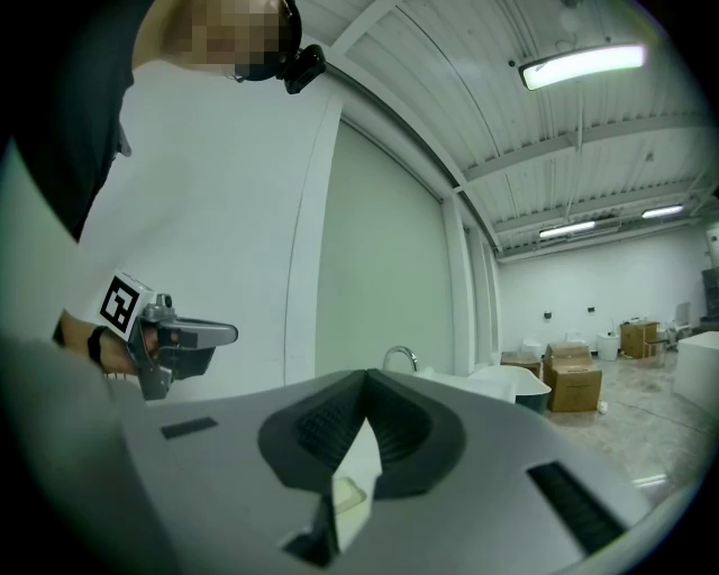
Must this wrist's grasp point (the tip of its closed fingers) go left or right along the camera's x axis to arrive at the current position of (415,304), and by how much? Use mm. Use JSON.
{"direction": "right", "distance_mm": 399}

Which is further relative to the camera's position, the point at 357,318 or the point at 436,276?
the point at 436,276

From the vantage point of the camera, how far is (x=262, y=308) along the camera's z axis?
0.42 m

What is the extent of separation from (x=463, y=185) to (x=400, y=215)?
139.6 cm

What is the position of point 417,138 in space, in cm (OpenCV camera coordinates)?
(58.5, -154.4, 142.0)

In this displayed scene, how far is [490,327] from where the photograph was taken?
227.7 cm

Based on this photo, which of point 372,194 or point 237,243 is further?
point 372,194

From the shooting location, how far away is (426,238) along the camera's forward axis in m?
1.54

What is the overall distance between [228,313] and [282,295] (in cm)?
15.5

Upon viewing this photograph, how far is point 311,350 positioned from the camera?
494mm

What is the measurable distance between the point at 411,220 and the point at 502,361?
240.3cm

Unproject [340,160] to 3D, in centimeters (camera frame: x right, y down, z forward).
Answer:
(-13.4, -79.3, 93.5)

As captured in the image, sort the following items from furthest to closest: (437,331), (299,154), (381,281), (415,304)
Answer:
(437,331)
(415,304)
(381,281)
(299,154)

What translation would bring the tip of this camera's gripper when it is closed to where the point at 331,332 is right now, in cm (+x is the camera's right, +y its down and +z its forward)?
(-12.6, 16.2, 61.8)

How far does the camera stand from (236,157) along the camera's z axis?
396 millimetres

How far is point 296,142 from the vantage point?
1.790ft

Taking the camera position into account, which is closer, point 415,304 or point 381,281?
point 381,281

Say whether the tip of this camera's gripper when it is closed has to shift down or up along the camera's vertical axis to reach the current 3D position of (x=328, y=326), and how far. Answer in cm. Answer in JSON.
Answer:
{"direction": "down", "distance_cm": 13.0}

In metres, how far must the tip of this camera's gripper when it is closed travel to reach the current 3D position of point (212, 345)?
0.20

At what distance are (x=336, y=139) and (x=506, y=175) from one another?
248.8cm

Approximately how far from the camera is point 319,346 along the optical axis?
2.216 ft

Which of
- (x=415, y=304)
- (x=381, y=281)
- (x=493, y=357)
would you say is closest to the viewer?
(x=381, y=281)

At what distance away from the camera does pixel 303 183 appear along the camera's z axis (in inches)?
21.77

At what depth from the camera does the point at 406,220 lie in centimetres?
132.6

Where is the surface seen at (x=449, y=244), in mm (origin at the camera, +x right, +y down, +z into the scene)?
(1068, -488, 1898)

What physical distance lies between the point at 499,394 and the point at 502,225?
3787 mm

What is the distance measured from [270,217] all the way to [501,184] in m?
3.14
